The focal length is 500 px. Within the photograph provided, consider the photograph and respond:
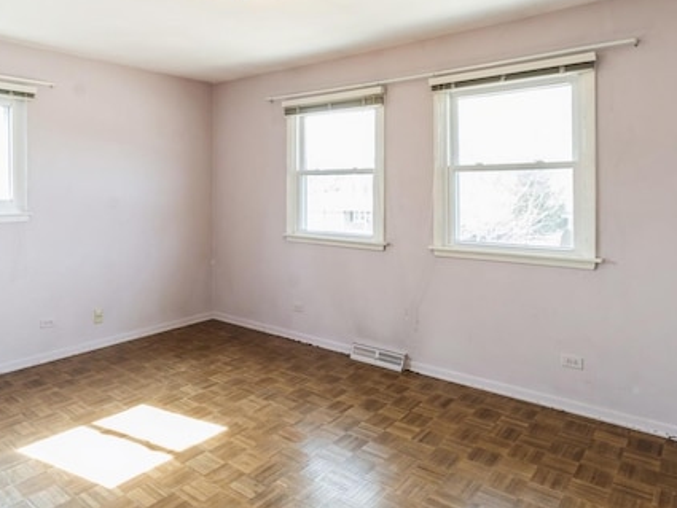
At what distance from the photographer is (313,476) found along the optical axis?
100 inches

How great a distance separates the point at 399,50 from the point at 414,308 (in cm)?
206

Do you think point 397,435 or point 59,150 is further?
point 59,150

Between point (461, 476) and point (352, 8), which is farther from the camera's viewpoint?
point (352, 8)

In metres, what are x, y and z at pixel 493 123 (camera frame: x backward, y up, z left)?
(-3.61, 0.94, -1.10)

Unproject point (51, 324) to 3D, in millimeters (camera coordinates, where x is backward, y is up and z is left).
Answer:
(-4123, -590, 2427)

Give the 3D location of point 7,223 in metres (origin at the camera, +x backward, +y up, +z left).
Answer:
(-3.77, 0.24, 2.61)

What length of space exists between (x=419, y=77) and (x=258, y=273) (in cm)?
248

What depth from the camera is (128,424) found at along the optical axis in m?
3.02

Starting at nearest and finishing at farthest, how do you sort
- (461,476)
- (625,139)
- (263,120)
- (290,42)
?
1. (461,476)
2. (625,139)
3. (290,42)
4. (263,120)

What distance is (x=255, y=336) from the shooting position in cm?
492

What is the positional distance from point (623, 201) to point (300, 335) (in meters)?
2.91

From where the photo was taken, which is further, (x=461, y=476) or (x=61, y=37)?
(x=61, y=37)

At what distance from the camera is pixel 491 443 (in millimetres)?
2942

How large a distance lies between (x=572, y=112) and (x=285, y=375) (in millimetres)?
2744

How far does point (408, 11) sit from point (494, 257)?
1.77m

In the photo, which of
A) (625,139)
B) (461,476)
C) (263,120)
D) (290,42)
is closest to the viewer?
(461,476)

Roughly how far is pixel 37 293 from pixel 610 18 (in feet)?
15.1

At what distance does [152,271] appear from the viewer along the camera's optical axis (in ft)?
16.0

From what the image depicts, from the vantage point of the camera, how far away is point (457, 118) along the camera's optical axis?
148 inches

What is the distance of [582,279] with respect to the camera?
330 cm

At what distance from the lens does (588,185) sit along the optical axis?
321 cm

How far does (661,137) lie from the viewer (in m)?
2.97
